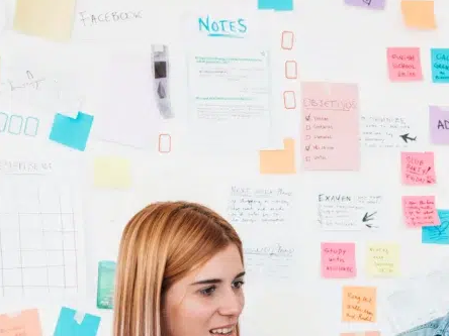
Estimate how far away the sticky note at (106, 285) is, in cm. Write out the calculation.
Edges: (107, 260), (104, 309)
Physical size ≈ 12.6 cm
Size in pixels = √((107 - 104)² + (309 - 260)²) = 49 px
Focal length ≈ 1030 px
Distance = focal length · physical size / size in pixels = 1030 · 12.6 / 49 = 264.9 cm
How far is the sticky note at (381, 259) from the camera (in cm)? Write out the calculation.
Edges: (383, 242), (383, 277)
Physical size ≈ 9.4 cm
Size in pixels = 277 - 242 = 35 px
Distance = focal length · physical size / size in pixels = 1030 · 9.4 / 35 = 276.6 cm
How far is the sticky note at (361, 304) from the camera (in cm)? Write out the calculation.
Edges: (358, 285), (358, 322)
Physical size ≈ 9.9 cm
Size in pixels = 322 - 285 = 37 px
Distance = focal length · physical size / size in pixels = 1030 · 9.9 / 37 = 275.6 cm
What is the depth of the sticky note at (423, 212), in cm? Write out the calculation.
Edges: (402, 211), (437, 211)
Physical size ≈ 9.4 cm
Size in pixels = 437 - 402 = 35 px
Distance = focal length · physical size / size in pixels = 1030 · 9.4 / 35 = 276.6 cm
